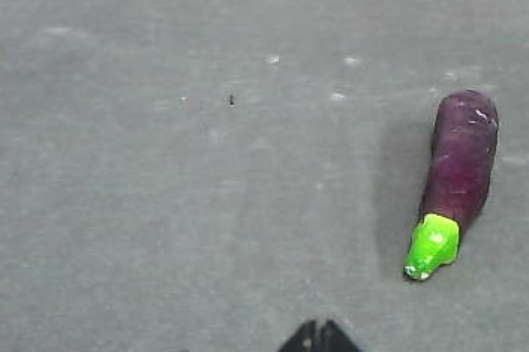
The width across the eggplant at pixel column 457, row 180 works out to 3 cm.
